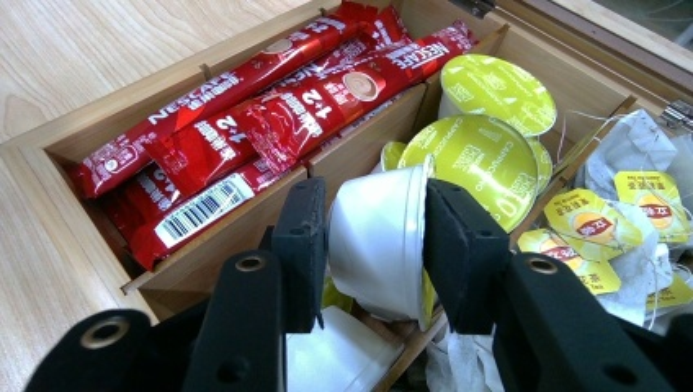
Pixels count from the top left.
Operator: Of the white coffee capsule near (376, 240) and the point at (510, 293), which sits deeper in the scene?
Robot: Probably the white coffee capsule near (376, 240).
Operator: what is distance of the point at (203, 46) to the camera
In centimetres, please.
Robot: The camera is 27.2 centimetres from the point at (203, 46).
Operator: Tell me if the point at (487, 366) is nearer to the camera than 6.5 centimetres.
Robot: Nope
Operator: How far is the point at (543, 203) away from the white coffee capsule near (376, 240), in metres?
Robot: 0.088 metres or so.
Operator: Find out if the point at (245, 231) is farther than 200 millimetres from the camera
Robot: Nope
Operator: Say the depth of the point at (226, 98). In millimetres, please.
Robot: That's 144 millimetres.
